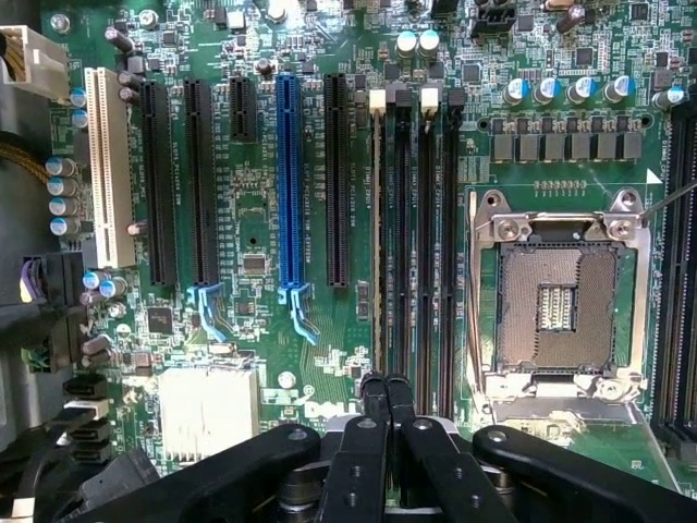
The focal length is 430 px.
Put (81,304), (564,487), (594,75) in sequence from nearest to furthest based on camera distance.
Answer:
1. (564,487)
2. (594,75)
3. (81,304)

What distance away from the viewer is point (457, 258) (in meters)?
0.189

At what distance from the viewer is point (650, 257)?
183mm

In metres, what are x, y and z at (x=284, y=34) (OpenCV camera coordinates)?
(-0.028, -0.102, 0.187)

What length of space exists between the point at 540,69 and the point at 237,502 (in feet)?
0.627

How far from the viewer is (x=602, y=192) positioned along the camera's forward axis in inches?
7.16

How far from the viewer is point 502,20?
6.70 inches

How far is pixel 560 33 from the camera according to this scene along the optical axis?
0.580 ft

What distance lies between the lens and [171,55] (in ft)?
0.628

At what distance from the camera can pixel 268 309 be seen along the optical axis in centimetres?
20.0

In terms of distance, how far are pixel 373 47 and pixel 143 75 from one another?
10.5 centimetres

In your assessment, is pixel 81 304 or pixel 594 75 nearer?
pixel 594 75

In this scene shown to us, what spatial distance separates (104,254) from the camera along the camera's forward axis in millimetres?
189

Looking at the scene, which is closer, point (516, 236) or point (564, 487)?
point (564, 487)

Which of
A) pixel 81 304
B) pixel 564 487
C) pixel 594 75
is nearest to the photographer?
pixel 564 487

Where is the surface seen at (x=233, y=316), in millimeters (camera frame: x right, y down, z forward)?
(-54, 24, 202)

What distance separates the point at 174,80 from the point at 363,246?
0.374 ft

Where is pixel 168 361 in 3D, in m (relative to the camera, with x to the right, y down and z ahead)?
(-0.088, 0.046, 0.208)

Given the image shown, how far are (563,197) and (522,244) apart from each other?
0.027m

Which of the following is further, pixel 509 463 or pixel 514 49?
pixel 514 49

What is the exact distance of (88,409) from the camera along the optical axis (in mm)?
204

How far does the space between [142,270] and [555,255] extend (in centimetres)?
18.9

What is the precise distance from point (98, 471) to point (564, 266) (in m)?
0.241
